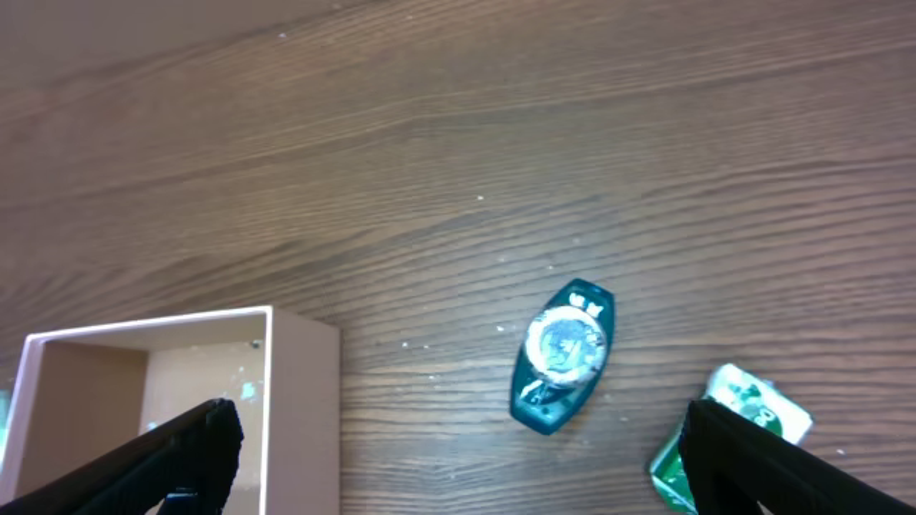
- Question for the scene: gripper goes 10 cm ahead in its facing direction — is the green packet still beyond it?
= Yes
- By how much, and which way, is the green packet off to the side of the gripper, in cm?
= right by 18
